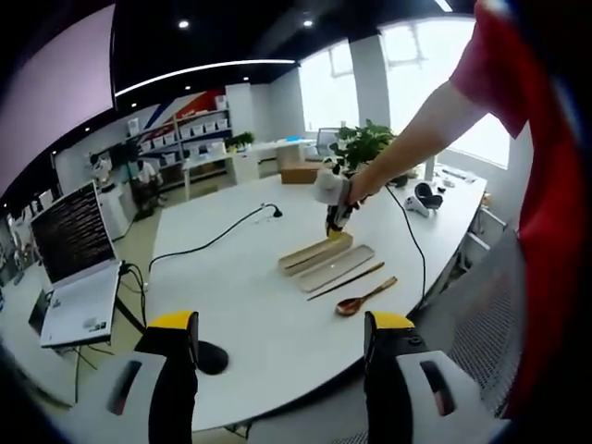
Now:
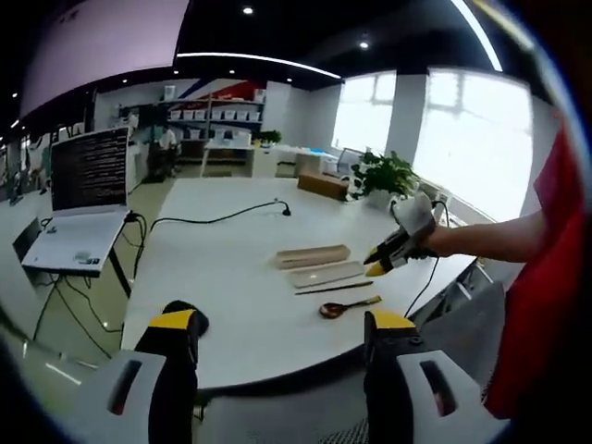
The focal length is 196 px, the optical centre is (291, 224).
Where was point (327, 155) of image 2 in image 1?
[305, 141]
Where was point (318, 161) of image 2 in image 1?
[297, 149]
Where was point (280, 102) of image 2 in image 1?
[244, 102]
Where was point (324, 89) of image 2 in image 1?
[282, 77]
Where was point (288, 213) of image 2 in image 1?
[279, 214]
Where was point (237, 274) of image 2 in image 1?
[243, 295]
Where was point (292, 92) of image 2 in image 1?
[252, 89]
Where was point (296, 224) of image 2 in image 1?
[290, 223]
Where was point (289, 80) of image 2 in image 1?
[245, 78]
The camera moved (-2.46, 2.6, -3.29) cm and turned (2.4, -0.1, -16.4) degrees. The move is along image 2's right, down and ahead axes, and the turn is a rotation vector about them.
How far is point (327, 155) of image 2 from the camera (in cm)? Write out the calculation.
Match in image 1: (305, 141)
Lens distortion: too large to triangulate
Depth by eye ≈ 362.6 cm
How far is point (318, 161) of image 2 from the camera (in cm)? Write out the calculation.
Match in image 1: (297, 149)
Lens distortion: small
Corrected for the turn = (297, 149) rotated by (-2.4, 0.1, 16.4) degrees = (317, 163)
Disparity in y = 163 − 161 = 2 px, too small to triangulate
Depth by eye ≈ 380.7 cm
